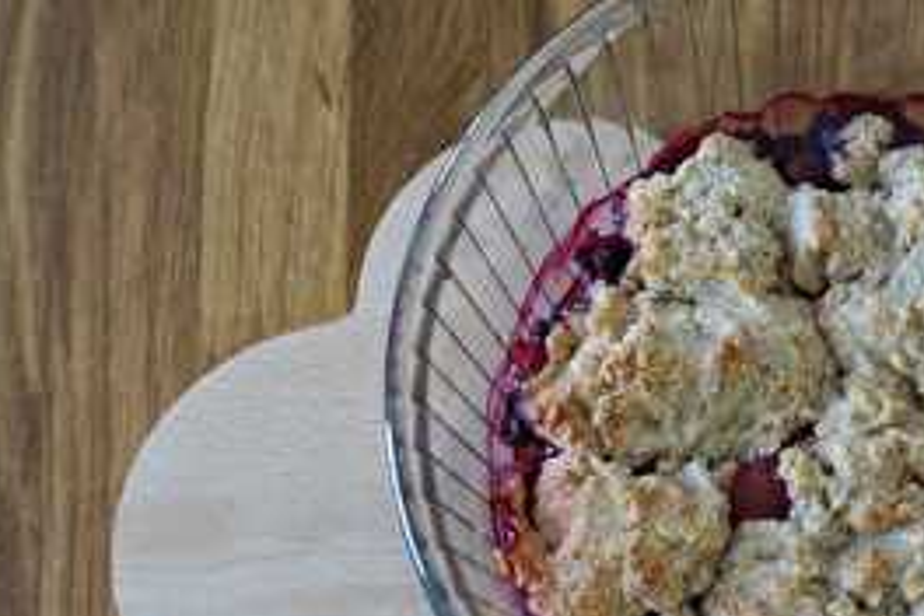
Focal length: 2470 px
Along its longest axis, how long is the crumbly topping piece near (684, 376)?
A. 4 cm
B. 8 cm
B.

What's the as-the-crow-flies distance from the cobbler near (883, 474) to the crumbly topping piece near (684, 376)?
A. 11 cm
B. 6 cm
B.

Could you figure out which of the wooden cutting board near (309, 537) and the cobbler near (883, 474) is farther away?
A. the cobbler
B. the wooden cutting board
B.

